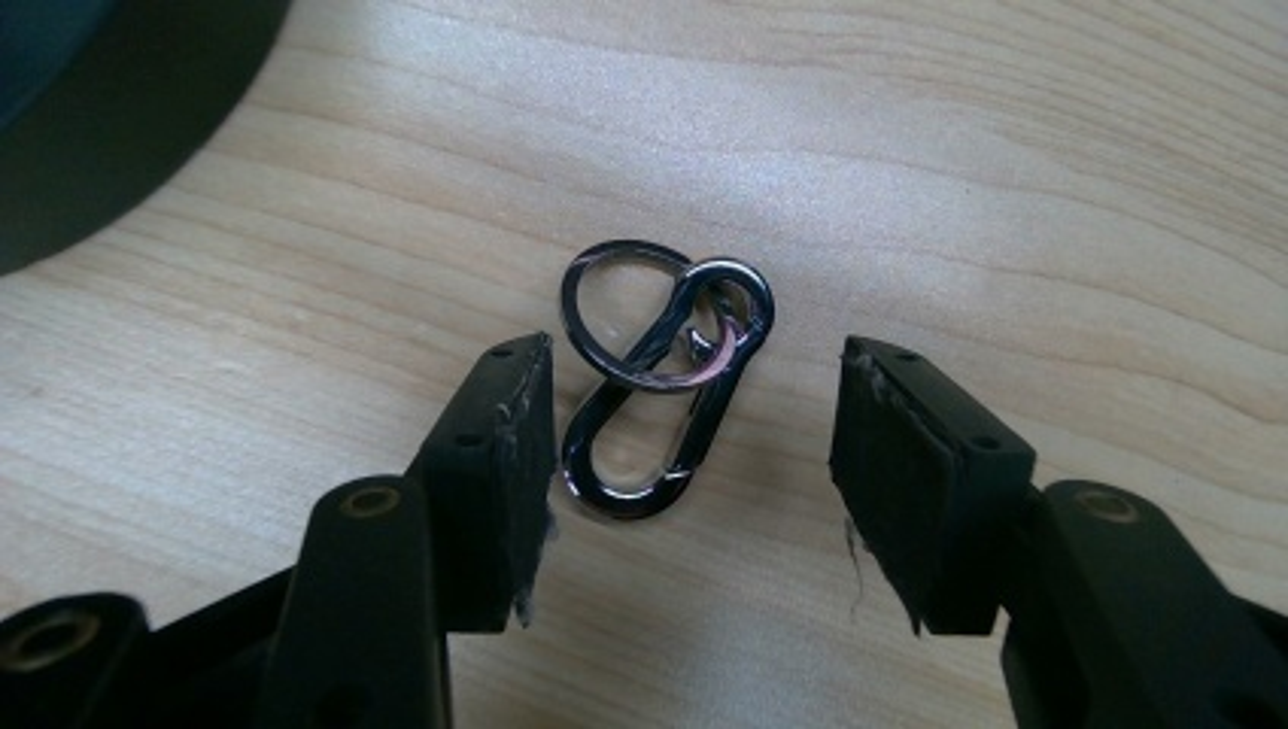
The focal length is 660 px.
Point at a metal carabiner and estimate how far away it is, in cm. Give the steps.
Pixel: (709, 277)
Endpoints: (668, 299), (668, 505)
Span in pixels = 505 - 299 = 206 px
Real span ≈ 3.6 cm
Depth = focal length × real span / span in pixels = 660 × 3.6 / 206 = 11.5 cm
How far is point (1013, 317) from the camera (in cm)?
12.6
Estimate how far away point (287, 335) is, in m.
0.11
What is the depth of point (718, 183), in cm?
11.8
